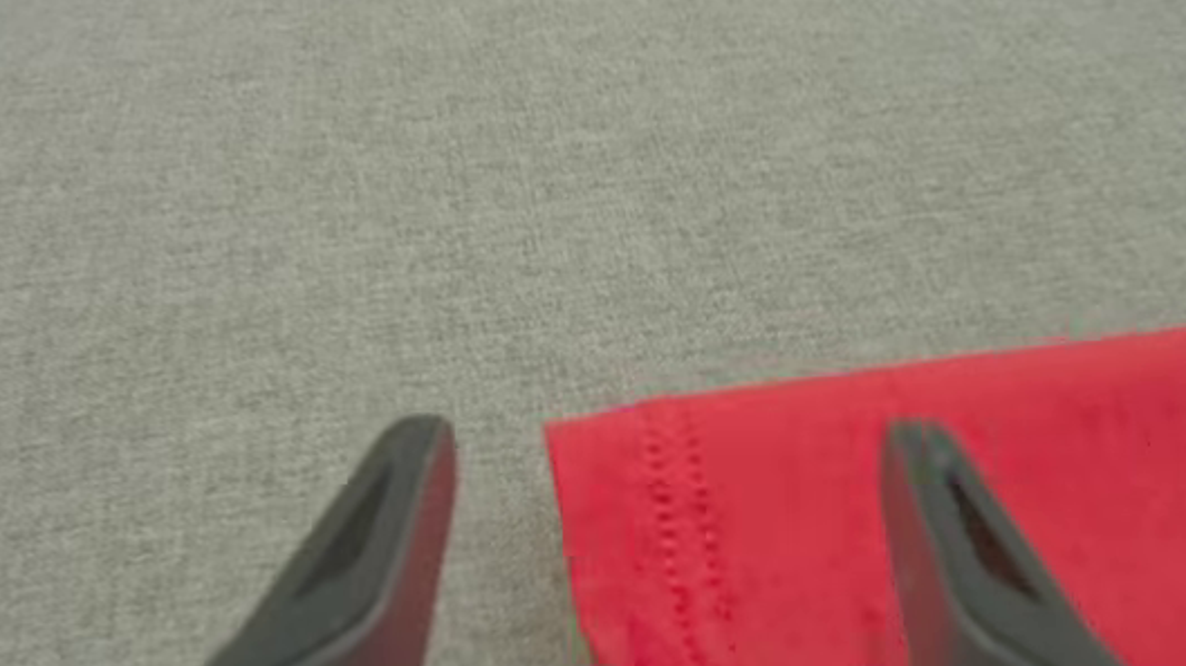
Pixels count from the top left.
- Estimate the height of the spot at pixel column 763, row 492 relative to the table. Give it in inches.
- ~0.7 in
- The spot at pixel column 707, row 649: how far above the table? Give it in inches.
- ~0.6 in
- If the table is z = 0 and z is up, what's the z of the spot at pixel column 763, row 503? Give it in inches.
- ~0.7 in
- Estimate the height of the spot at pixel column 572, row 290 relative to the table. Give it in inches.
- ~0.0 in
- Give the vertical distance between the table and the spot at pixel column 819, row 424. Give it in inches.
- ~0.7 in
